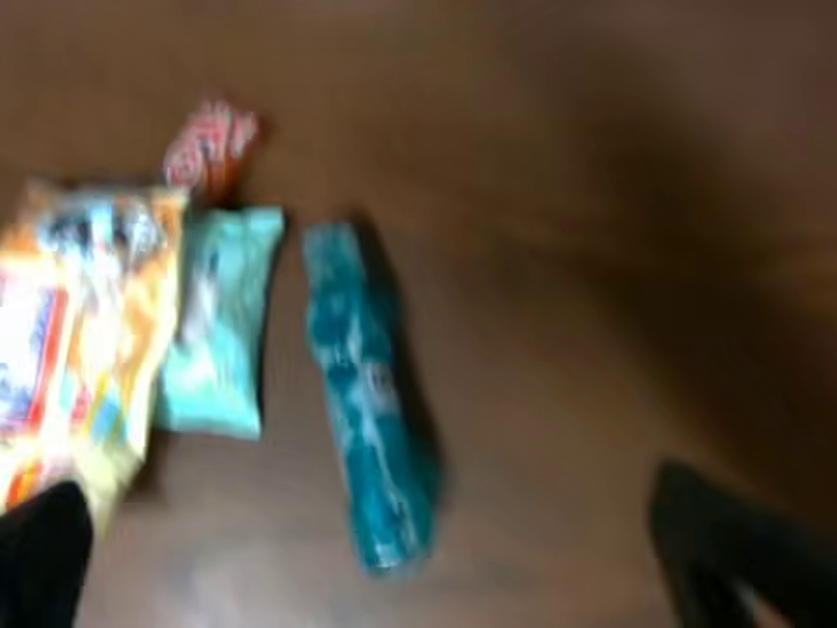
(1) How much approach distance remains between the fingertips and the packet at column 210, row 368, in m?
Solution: Around 0.197 metres to go.
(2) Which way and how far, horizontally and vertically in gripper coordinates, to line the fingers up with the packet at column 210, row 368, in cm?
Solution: It's 8.2 centimetres left and 8.6 centimetres down in the gripper's frame.
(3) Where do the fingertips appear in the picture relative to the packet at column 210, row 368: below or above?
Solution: The fingertips appear below the packet at column 210, row 368 in the picture.
